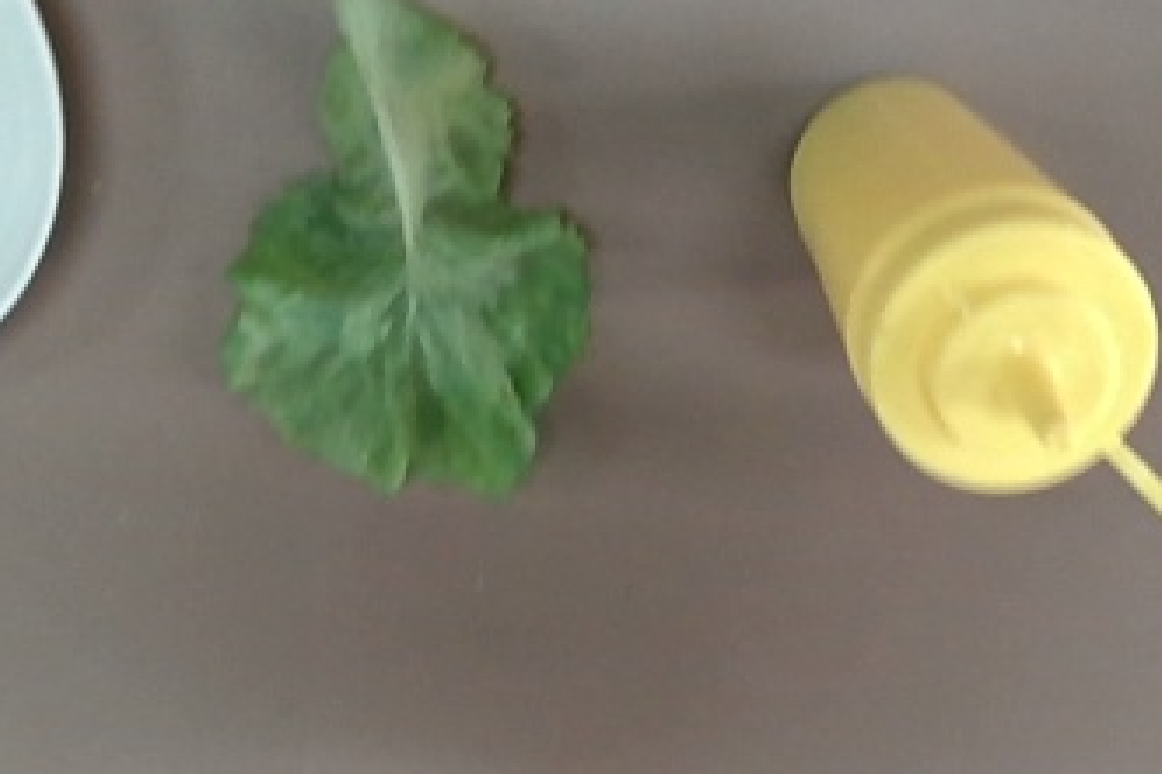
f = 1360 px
With the camera as the reference point, is the leaf closer or farther than the yellow cylinder?
Options: closer | farther
Answer: farther
Suppose the fingers open to 3.2 inches. Is the yellow cylinder too wide to slip between them?
Options: Yes | No
Answer: No
Keeping the leaf where it is, which way must the yellow cylinder be moved to reach it, right or left?
Options: left | right
Answer: left
